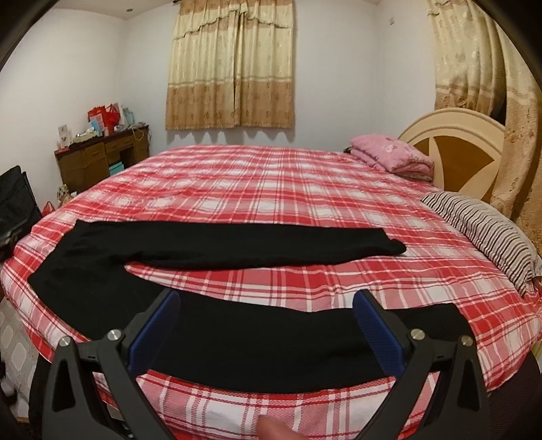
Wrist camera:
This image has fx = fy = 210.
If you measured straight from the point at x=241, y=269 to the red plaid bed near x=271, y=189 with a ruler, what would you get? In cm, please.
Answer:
38
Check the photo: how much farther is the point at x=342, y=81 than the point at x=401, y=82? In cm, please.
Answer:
51
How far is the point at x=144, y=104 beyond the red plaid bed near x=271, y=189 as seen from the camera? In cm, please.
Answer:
134
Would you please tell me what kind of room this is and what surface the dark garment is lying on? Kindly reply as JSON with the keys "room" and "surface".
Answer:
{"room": "bedroom", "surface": "bed with a red and white patterned cover"}
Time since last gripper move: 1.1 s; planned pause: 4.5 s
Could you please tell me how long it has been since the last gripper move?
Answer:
1.1 s
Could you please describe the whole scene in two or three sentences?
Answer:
A pair of black pants is spread out across a bed with a red and white patterned cover, in a room with pale walls. A striped pillow and a folded pink item lie toward the far and right sides, with patterned curtains and a wooden cabinet in the background. Two dark gripper fingers reach in from the bottom of the view.
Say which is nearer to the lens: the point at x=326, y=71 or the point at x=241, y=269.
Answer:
point at x=241, y=269
